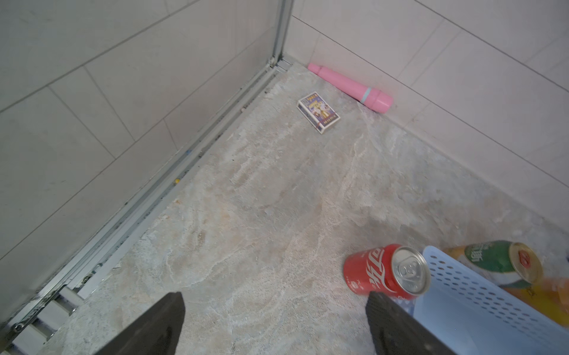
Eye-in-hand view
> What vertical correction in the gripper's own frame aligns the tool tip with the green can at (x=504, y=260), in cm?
down by 13.1cm
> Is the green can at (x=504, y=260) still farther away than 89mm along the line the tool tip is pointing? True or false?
true
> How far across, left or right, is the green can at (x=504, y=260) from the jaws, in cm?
right by 33.1cm
